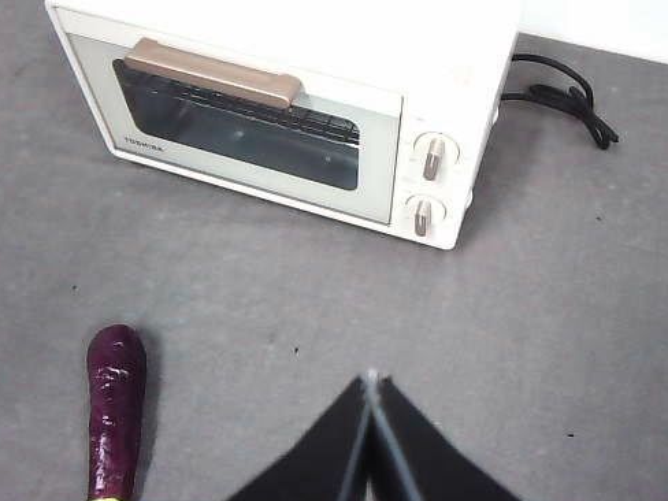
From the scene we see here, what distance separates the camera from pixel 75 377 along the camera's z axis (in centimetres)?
54.1

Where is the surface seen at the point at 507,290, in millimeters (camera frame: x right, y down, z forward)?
(170, 40, 593)

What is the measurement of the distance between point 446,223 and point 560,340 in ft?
0.504

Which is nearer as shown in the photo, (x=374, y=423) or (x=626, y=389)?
(x=374, y=423)

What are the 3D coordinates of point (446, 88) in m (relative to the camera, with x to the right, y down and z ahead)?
(0.083, -0.119, 0.451)

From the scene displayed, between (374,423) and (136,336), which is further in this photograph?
(136,336)

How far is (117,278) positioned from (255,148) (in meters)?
0.179

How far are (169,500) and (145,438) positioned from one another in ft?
0.179

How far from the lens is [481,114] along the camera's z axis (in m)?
0.446

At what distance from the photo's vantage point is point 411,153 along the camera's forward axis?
499 mm

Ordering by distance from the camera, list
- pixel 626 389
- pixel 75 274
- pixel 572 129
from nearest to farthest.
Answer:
pixel 626 389, pixel 75 274, pixel 572 129

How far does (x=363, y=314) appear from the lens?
57.8 centimetres

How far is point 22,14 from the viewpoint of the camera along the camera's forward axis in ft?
2.688

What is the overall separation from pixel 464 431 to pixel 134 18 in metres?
0.424

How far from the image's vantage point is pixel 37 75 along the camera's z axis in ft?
2.474

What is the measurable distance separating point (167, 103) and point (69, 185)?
16.5cm

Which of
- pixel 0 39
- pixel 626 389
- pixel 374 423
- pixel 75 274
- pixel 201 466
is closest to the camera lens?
pixel 374 423

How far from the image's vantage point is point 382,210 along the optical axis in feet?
1.891

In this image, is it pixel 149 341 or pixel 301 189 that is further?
pixel 301 189

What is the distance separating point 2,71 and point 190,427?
505 mm

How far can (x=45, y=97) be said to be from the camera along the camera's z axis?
0.733 metres

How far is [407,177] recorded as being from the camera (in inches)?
20.61

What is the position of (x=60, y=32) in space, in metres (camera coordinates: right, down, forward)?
(-0.222, -0.178, 0.531)
